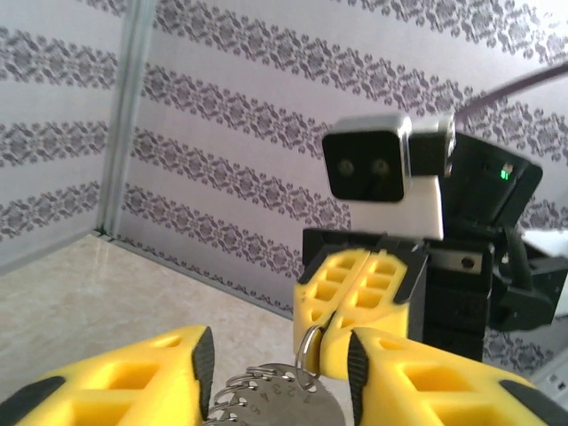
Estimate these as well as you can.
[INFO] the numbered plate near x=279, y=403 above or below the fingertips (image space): below
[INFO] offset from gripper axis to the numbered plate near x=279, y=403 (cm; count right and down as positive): -0.1, +3.7
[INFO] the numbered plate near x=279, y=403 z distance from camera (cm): 11.8
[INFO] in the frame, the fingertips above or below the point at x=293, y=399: above
